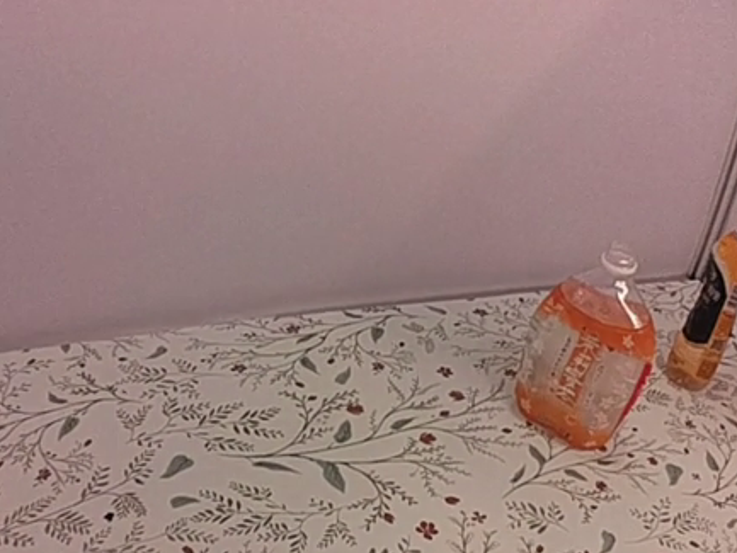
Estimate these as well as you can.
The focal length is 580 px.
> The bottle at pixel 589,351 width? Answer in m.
0.113
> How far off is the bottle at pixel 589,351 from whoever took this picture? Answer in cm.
47.8
